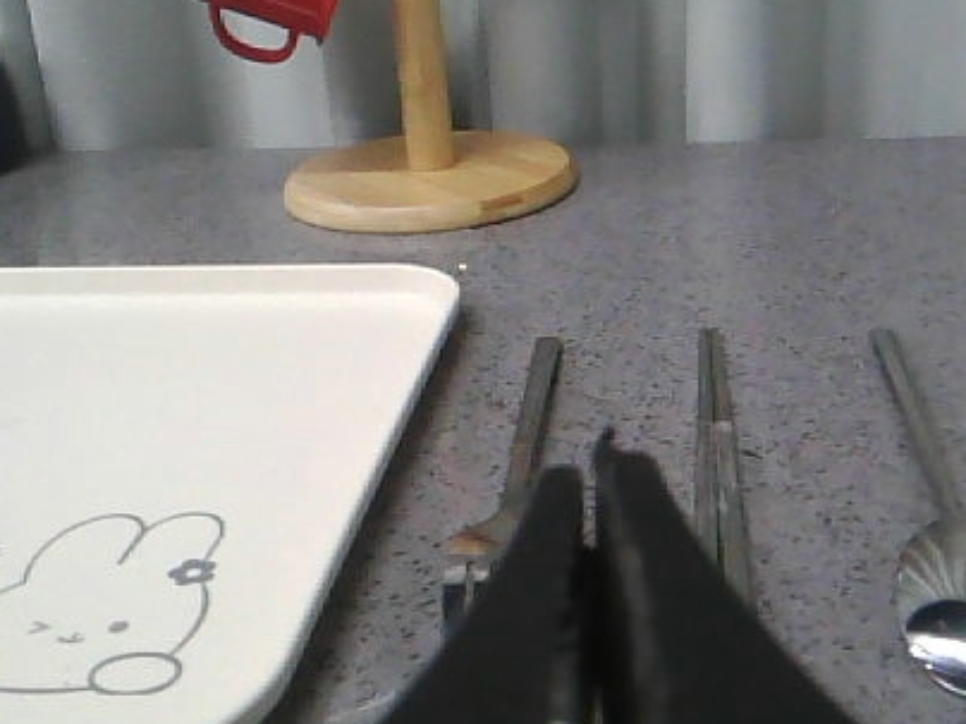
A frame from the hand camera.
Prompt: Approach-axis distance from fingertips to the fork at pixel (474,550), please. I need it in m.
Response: 0.144 metres

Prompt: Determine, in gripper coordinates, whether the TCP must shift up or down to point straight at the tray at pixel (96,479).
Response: down

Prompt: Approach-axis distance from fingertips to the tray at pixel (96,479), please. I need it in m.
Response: 0.201 metres

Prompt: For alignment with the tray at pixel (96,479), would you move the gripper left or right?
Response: left

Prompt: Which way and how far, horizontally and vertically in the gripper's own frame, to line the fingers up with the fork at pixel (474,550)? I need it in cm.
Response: left: 2.9 centimetres and down: 10.5 centimetres

